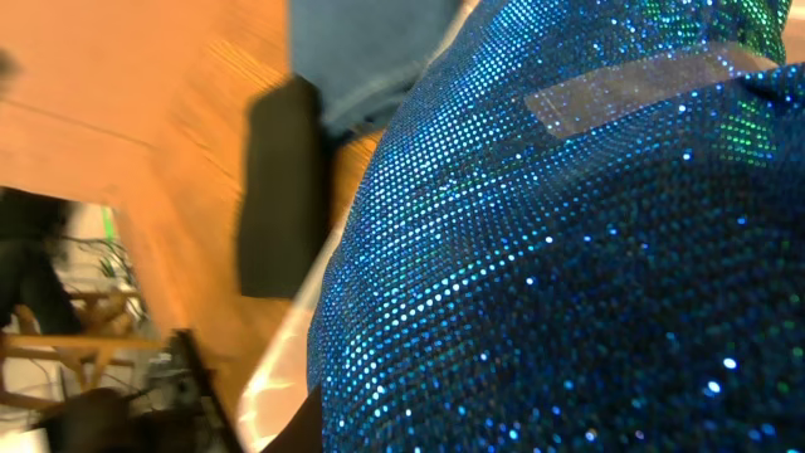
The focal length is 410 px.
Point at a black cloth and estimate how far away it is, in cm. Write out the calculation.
Pixel: (286, 209)
Edge pixels: (276, 296), (297, 77)
Apparent size = √((297 - 276)² + (296 - 77)²) = 220 px
Actual size ≈ 23.9 cm
Depth = focal length · actual size / apparent size = 410 · 23.9 / 220 = 44.5 cm
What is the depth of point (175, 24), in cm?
73.9
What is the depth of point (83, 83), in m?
0.72
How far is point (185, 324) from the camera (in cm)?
58.1
